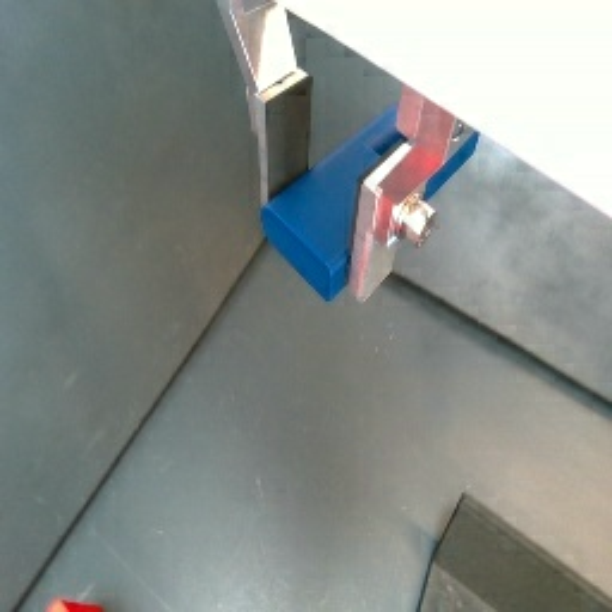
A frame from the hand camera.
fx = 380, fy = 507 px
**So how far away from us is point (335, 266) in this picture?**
13.1 centimetres.

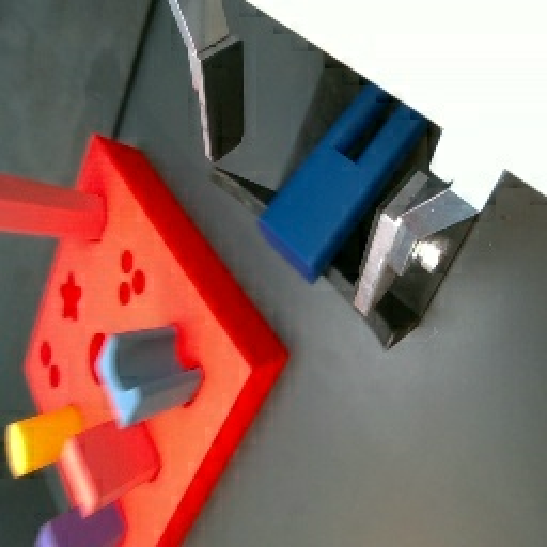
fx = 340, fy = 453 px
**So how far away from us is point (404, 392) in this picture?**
20.5 centimetres.

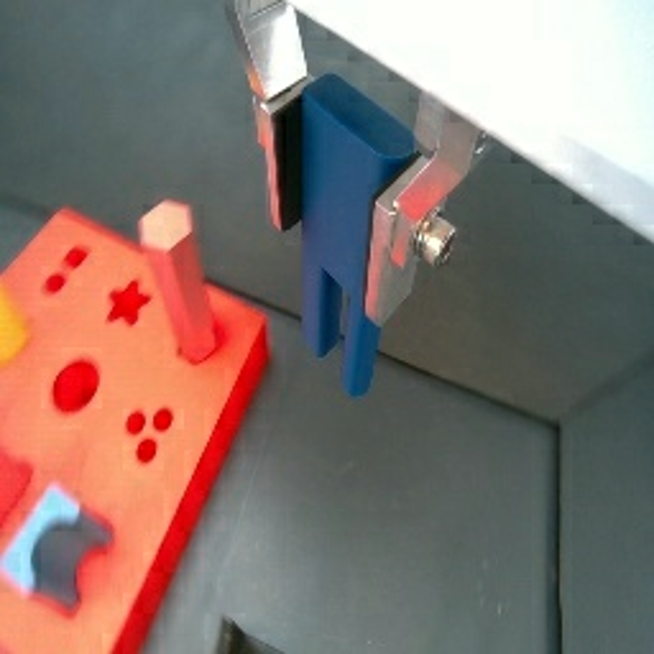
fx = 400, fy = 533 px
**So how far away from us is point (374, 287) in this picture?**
12.5 centimetres.

